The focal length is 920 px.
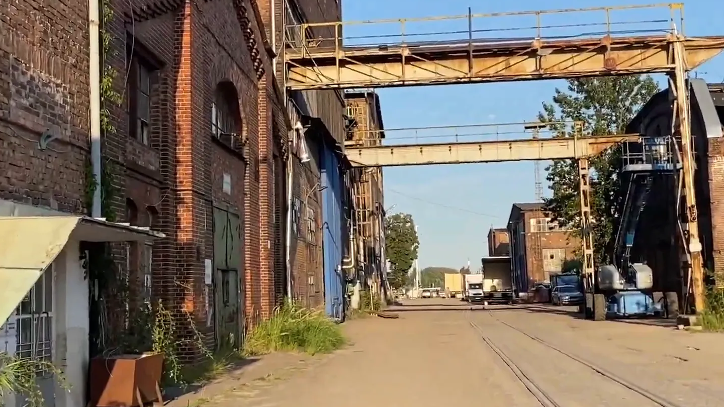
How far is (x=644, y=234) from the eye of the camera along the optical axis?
41963 millimetres

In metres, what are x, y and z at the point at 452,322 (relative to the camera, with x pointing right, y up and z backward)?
(3.64, -4.81, -37.35)

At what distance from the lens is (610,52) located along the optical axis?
27.6 metres

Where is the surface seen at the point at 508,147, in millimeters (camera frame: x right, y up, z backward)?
(6260, 2409, -39611)

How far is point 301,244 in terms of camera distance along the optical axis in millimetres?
28608

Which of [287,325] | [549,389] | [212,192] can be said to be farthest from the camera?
[287,325]

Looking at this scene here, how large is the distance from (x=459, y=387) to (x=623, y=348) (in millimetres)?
9243

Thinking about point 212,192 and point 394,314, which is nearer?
point 212,192

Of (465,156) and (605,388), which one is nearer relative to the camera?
(605,388)

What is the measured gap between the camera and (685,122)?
29311 millimetres

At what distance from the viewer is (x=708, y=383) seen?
47.1 feet

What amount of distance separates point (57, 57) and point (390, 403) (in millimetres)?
6206

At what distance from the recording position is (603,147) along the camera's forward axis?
40364 millimetres

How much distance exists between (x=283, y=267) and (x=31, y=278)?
16.4 metres

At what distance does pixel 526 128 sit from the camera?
40794mm

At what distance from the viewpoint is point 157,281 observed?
48.7 feet

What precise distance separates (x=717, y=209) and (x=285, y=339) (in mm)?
19086

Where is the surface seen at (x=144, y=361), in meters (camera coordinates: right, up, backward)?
(-2.66, -1.94, -11.17)

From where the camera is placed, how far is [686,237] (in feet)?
98.1

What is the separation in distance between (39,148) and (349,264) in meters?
31.9

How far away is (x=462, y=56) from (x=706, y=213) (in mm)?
12343

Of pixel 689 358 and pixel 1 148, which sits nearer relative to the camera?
pixel 1 148

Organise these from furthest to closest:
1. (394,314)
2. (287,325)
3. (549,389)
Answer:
(394,314) > (287,325) > (549,389)
